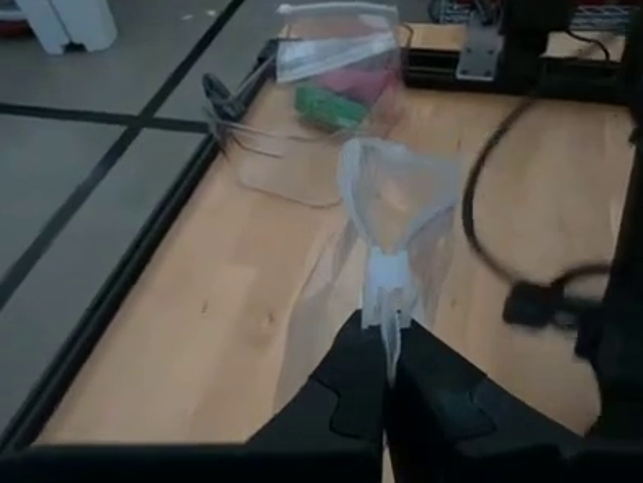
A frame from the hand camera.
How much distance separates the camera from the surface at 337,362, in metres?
I'd estimate 0.078 m.

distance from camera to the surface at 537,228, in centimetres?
Close to 55.8 cm.

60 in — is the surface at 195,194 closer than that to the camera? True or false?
True

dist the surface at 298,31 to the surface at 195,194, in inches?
Around 9.4 in, point to point.

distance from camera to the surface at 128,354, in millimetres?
Roughly 509 mm.

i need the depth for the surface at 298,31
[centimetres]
Estimated at 66.4 cm.

